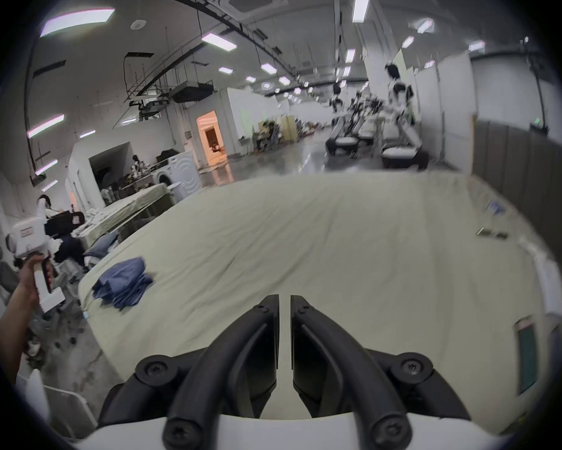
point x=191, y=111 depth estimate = 619.9 centimeters
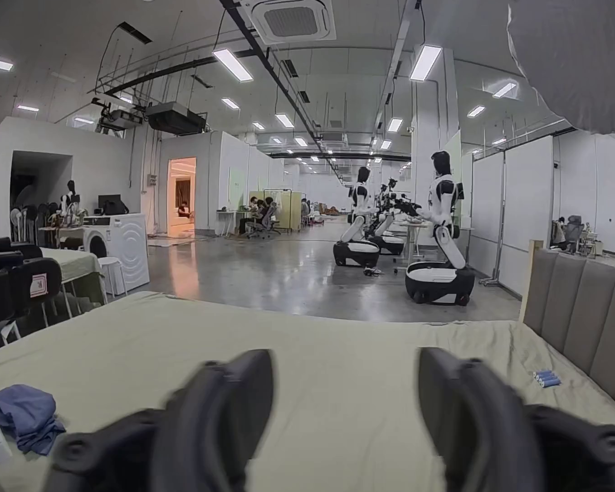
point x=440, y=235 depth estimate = 235.0 centimeters
